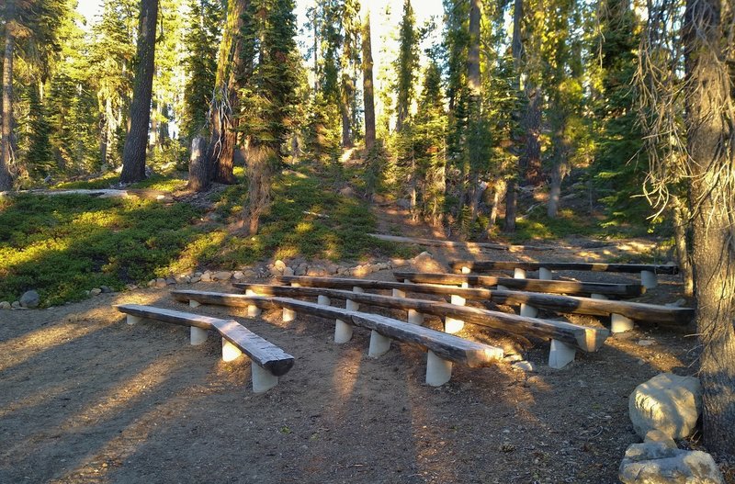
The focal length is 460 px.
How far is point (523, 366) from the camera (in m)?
4.398
